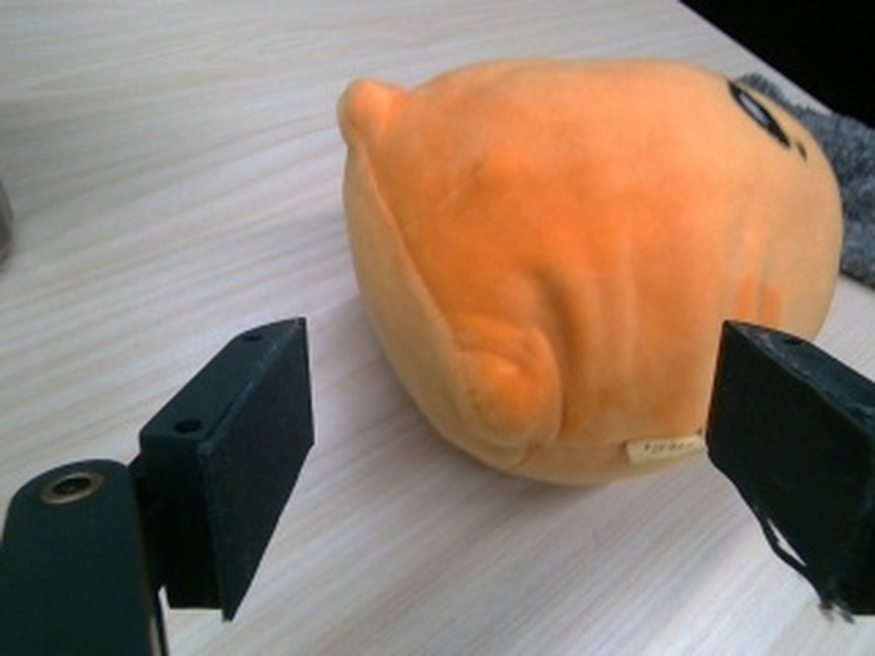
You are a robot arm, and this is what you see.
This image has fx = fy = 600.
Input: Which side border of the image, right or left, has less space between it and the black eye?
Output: Right.
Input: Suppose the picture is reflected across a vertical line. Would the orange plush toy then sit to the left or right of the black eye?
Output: Right.
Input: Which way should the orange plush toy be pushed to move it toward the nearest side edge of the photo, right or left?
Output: Right.
